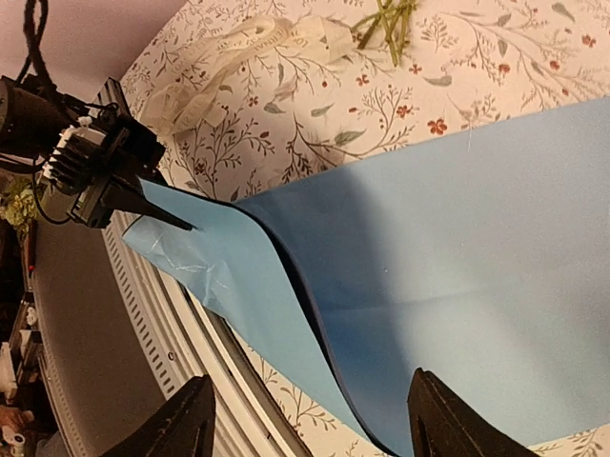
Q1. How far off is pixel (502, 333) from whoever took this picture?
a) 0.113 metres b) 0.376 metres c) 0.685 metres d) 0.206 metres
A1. d)

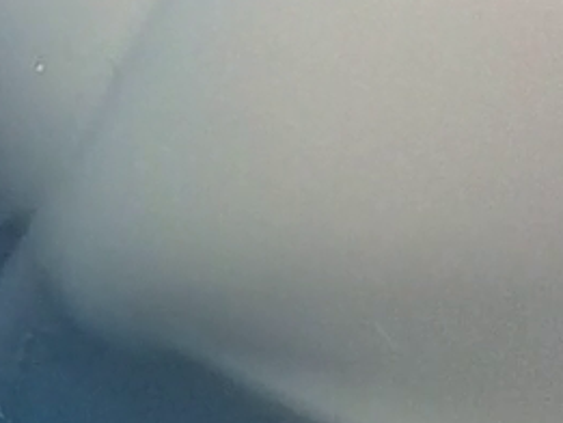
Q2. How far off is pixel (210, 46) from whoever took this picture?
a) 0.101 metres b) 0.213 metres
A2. a)

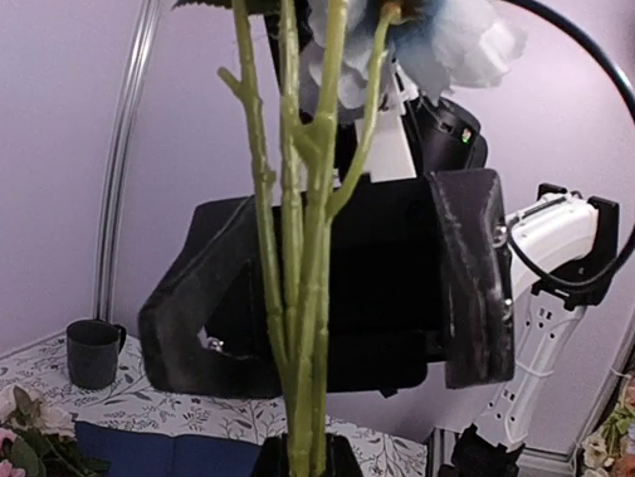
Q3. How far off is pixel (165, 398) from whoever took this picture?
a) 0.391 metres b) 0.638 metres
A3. b)

